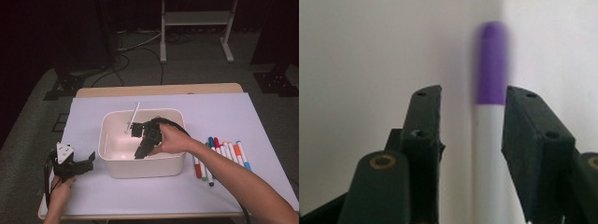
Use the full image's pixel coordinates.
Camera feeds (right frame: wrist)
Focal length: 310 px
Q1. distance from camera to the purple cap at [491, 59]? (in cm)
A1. It's roughly 17.4 cm from the lens.

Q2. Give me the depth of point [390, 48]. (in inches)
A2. 4.6 in or so.

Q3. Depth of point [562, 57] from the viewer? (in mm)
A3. Estimated at 170 mm.

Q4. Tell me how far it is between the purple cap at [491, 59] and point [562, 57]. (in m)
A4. Close to 0.038 m.

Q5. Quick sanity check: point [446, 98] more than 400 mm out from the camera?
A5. No.

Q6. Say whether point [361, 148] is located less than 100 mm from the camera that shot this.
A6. Yes.

